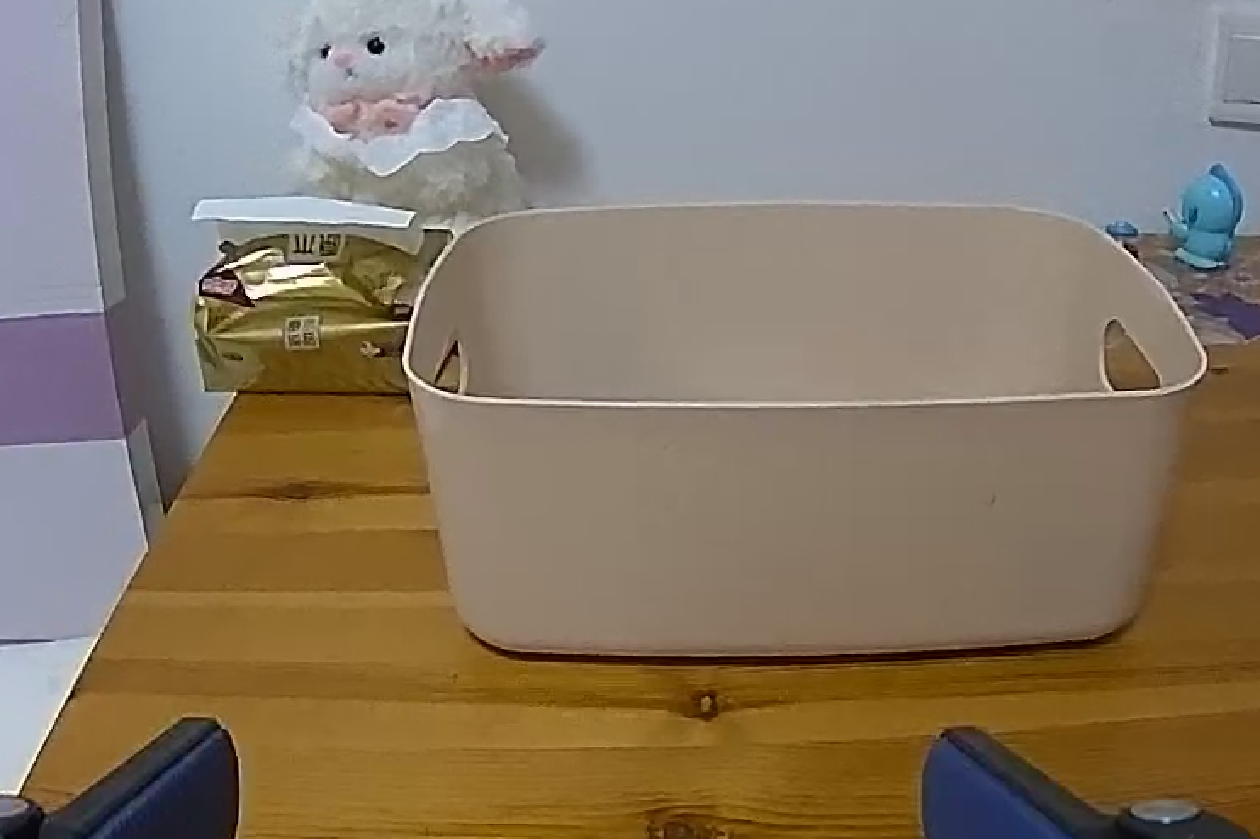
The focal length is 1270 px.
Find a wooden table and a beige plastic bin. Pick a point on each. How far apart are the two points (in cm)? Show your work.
Wooden table: at (810, 831), depth ≈ 38.6 cm
Beige plastic bin: at (793, 500), depth ≈ 40.6 cm
Difference across the image ≈ 10.5 cm
Depth difference = 40.6 − 38.6 = 2.0 cm
Distance = √(difference across the image² + depth difference²) = √(10.5² + 2.0²) = 10.7 cm
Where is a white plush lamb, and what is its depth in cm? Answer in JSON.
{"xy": [403, 94], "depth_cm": 71.4}
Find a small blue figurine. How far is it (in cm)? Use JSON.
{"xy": [1203, 214], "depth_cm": 76.9}
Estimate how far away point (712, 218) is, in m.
0.565
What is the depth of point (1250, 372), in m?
0.649
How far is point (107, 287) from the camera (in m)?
0.788
